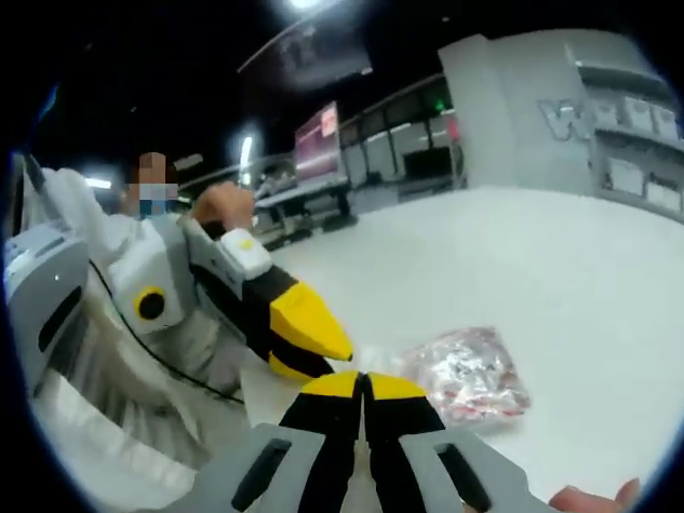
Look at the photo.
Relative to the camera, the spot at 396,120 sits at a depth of three hundred forty-five centimetres.
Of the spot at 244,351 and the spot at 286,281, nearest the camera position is the spot at 286,281.
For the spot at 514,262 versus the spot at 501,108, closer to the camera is the spot at 514,262.
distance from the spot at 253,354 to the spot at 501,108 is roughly three hundred eleven centimetres
